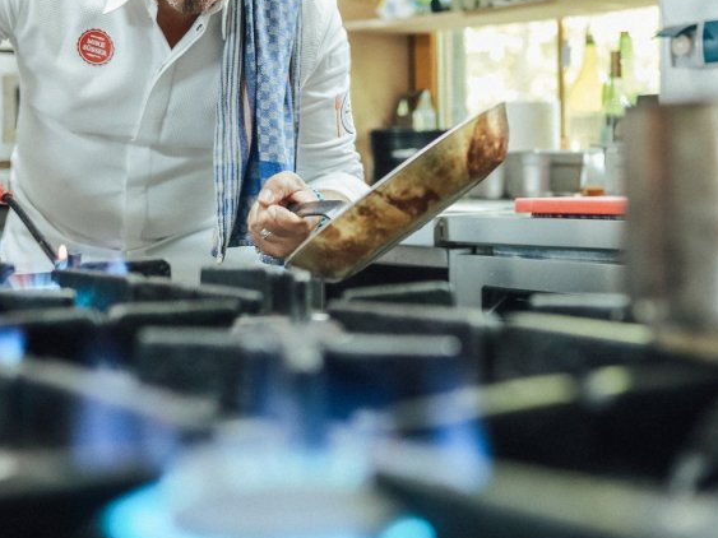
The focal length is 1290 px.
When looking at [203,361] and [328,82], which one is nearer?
[203,361]

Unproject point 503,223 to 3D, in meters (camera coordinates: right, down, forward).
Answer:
(0.26, -0.08, 2.28)

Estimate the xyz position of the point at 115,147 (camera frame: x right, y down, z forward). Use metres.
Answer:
(-0.34, -0.17, 1.84)

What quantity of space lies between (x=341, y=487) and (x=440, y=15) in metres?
2.94

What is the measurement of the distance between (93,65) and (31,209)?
24 centimetres

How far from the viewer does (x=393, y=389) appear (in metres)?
0.50

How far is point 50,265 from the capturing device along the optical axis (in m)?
1.26

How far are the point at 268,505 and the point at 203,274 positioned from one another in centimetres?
42

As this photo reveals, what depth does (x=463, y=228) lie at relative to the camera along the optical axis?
7.68 feet

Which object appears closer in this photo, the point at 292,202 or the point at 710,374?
the point at 710,374

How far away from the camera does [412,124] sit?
3.54 meters

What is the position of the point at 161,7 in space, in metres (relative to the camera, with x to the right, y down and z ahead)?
(-0.29, -0.38, 1.87)

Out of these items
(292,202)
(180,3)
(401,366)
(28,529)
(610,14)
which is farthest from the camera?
(610,14)

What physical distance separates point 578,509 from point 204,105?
1.64 metres

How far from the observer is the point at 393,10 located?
335cm

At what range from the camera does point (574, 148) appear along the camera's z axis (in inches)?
127

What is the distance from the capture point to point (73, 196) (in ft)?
6.10

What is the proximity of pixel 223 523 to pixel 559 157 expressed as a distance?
2617 mm

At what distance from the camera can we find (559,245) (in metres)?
2.18

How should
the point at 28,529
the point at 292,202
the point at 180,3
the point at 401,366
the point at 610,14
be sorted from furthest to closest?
the point at 610,14
the point at 180,3
the point at 292,202
the point at 401,366
the point at 28,529

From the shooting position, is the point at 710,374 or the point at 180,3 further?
the point at 180,3

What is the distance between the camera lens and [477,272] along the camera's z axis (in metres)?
2.29

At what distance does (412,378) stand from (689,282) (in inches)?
4.4
